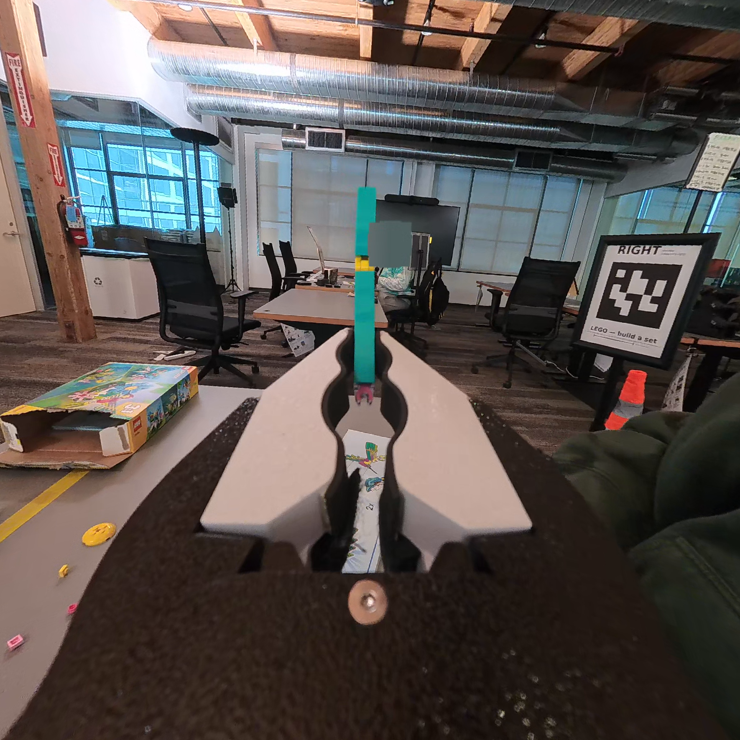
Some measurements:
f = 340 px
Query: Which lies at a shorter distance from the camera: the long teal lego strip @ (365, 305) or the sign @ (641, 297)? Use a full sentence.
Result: Checking the long teal lego strip @ (365, 305) against the sign @ (641, 297), the one with less depth is the long teal lego strip.
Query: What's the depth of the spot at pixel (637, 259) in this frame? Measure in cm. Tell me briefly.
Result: The spot at pixel (637, 259) sits 86.2 cm from the camera.
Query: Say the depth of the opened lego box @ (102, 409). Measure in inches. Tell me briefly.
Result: The depth of the opened lego box @ (102, 409) is 21.2 in.
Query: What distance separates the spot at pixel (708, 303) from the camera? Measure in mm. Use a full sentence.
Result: The camera sees the spot at pixel (708, 303) at a depth of 2115 mm.
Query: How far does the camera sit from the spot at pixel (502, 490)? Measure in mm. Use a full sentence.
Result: The spot at pixel (502, 490) is at a depth of 71 mm.
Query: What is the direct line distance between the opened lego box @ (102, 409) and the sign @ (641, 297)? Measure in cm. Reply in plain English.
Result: Straight-line distance, the opened lego box @ (102, 409) to the sign @ (641, 297): 119.0 cm.
